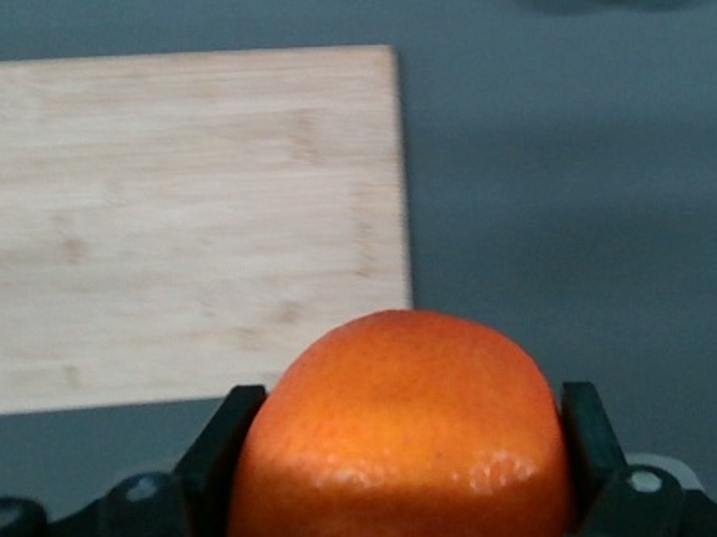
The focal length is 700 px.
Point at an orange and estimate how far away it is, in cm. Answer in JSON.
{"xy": [404, 458], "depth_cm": 11.0}
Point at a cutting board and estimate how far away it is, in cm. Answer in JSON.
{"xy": [112, 229], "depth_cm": 44.4}
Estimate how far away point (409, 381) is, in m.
0.12
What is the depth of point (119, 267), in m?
0.45
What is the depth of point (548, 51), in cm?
44.7
